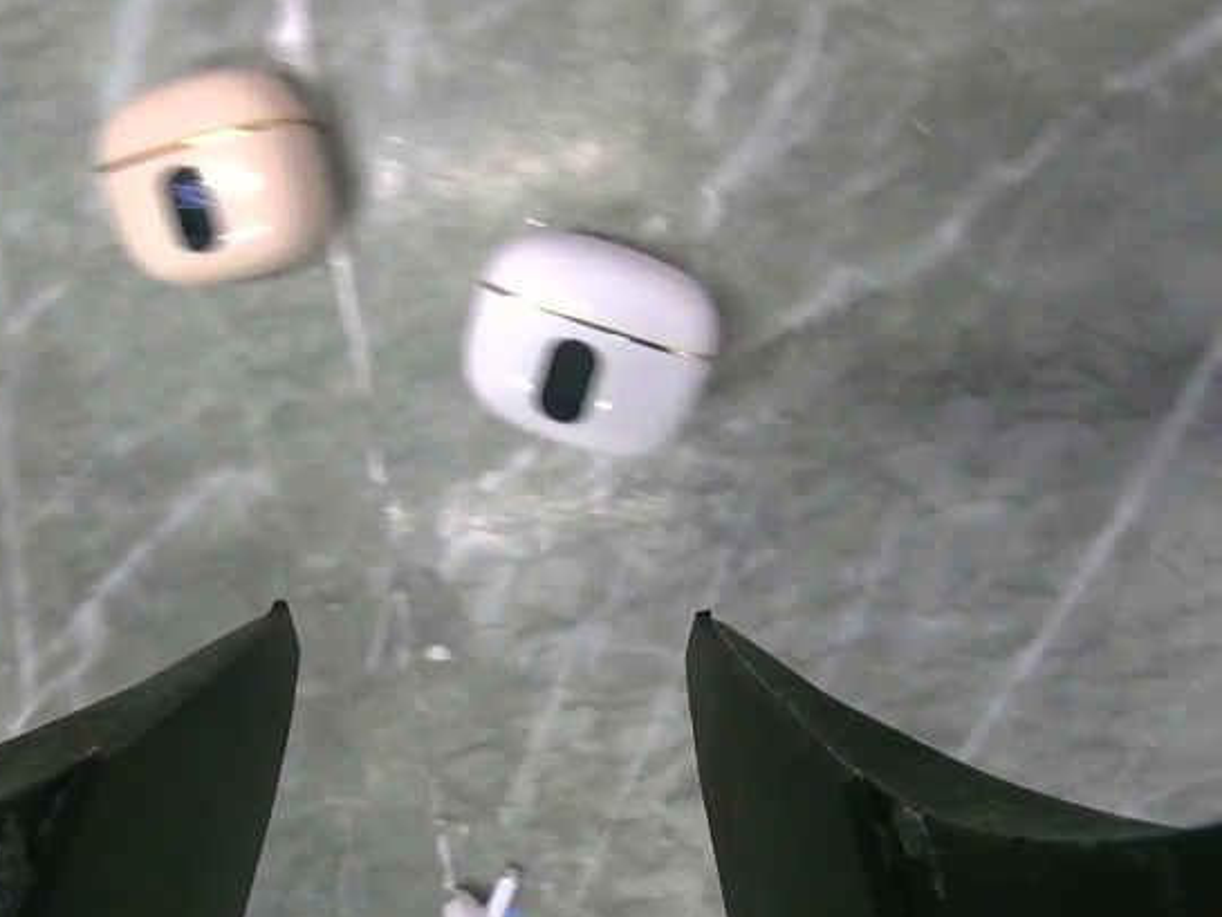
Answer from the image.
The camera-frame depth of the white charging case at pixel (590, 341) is 186 millimeters.
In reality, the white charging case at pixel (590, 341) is 53 millimeters wide.
